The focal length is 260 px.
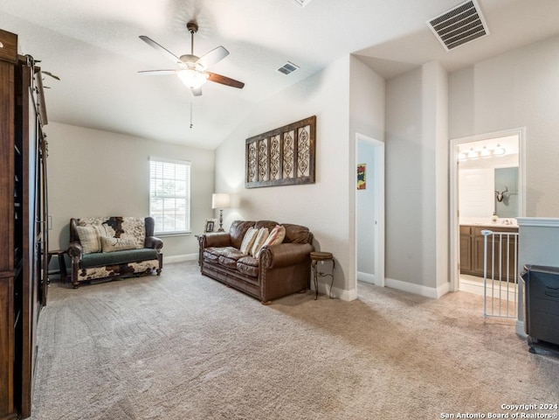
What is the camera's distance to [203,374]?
1.89 metres

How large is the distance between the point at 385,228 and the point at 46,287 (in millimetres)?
4720

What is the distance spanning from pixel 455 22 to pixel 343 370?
3.63m

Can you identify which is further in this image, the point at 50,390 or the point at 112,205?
the point at 112,205

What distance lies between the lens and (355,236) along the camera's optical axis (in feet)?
11.7

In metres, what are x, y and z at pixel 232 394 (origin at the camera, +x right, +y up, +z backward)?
(-0.30, -1.20, -1.69)

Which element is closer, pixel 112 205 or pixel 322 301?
pixel 322 301

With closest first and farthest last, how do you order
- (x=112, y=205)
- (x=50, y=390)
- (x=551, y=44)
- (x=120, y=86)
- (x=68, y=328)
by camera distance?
(x=50, y=390) < (x=68, y=328) < (x=551, y=44) < (x=120, y=86) < (x=112, y=205)

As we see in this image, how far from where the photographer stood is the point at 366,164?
4.50m

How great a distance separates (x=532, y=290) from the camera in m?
2.22

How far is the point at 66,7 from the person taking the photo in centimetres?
279

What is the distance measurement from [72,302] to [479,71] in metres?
6.32

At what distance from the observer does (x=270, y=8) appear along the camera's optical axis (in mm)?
2723

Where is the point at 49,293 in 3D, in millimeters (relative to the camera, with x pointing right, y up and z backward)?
(-3255, -1180, -3682)

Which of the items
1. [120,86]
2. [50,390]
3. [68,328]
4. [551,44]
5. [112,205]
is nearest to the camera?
[50,390]

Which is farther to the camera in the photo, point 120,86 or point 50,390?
point 120,86

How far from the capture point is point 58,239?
463 centimetres

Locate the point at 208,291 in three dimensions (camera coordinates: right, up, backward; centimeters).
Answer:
(-104, -119, -379)

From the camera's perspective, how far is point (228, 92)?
4648 mm

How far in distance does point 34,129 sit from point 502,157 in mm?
6477

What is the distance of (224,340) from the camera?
7.81ft

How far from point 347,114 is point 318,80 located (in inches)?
33.5

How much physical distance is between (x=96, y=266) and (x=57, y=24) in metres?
3.26
